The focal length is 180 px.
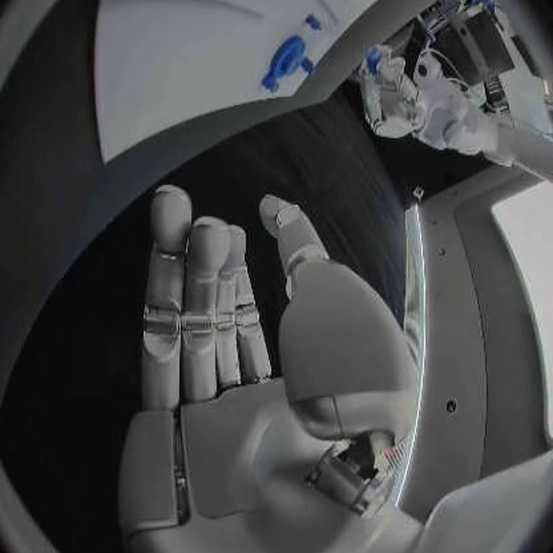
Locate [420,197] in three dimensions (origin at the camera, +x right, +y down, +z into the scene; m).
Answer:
(2.414, -1.058, 2.334)

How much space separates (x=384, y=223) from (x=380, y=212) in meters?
0.11

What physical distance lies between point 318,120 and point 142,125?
1680mm

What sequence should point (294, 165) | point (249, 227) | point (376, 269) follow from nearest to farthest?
point (249, 227), point (294, 165), point (376, 269)

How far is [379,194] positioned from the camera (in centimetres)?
184.3

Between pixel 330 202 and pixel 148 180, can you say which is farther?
pixel 330 202

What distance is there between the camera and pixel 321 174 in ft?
3.83

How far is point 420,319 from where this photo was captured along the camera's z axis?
153.5 centimetres

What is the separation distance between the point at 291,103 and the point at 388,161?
112.67 inches

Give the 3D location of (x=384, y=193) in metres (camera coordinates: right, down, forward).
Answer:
(1.409, -0.863, 2.001)

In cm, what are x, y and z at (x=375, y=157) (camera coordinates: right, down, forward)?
(143.7, -137.5, 216.2)

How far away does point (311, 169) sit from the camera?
1117 millimetres

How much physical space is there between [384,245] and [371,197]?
0.42m

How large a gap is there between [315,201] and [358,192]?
2.275 feet

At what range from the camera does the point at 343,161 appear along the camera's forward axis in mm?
1449

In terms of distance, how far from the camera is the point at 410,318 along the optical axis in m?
1.61

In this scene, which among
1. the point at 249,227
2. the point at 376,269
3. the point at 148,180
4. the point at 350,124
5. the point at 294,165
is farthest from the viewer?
the point at 350,124

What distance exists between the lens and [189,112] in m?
0.15

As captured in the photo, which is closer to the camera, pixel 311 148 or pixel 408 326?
pixel 311 148

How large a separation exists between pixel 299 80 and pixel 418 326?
2028mm

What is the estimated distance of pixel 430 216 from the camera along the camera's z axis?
2.10 meters

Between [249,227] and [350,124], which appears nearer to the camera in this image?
[249,227]

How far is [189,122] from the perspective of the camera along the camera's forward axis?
0.18m
